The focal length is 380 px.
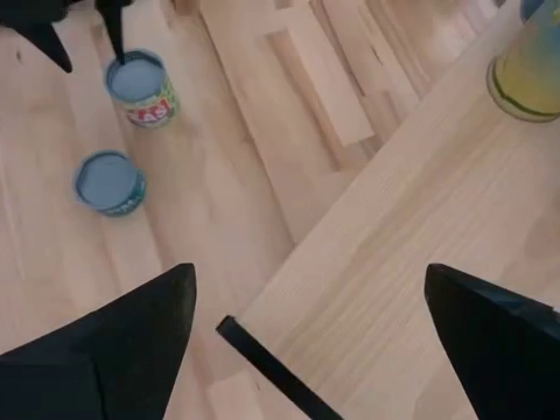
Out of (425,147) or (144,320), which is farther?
(425,147)

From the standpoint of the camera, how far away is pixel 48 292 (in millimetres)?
382

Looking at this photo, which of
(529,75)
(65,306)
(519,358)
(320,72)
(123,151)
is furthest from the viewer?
(320,72)

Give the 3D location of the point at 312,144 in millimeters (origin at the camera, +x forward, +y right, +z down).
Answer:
(436, 37, -76)

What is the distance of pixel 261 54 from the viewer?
46.8cm

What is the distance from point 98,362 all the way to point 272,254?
0.341m

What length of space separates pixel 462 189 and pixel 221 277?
9.54 inches

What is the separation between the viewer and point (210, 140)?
434mm

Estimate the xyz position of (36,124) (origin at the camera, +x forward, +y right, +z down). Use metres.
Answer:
(0.434, -0.281, -0.099)

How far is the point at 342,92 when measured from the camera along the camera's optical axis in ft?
1.499

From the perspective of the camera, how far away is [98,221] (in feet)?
1.326

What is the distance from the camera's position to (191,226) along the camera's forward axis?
15.96 inches

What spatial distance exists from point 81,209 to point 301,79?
0.293m

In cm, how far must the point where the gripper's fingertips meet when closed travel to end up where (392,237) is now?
16.1

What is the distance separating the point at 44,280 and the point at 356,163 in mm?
354

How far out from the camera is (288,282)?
24.6 centimetres

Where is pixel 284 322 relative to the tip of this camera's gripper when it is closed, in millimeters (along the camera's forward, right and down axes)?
(130, -8, 52)

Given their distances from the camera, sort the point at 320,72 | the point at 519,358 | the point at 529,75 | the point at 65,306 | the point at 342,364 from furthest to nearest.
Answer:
1. the point at 320,72
2. the point at 65,306
3. the point at 529,75
4. the point at 342,364
5. the point at 519,358

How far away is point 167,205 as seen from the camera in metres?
0.411

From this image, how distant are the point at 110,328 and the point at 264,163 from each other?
1.207 feet

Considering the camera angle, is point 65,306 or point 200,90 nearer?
point 65,306

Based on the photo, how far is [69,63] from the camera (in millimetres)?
359

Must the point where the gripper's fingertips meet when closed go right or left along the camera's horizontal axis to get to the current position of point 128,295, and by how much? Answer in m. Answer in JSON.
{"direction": "left", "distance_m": 0.044}

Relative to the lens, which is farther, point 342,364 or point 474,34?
point 474,34

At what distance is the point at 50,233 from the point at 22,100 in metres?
0.170

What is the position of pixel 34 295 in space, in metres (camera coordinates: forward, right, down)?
(0.381, -0.249, 0.087)

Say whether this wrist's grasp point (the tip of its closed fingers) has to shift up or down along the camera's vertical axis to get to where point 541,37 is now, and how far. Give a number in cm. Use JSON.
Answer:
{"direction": "up", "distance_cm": 12.7}
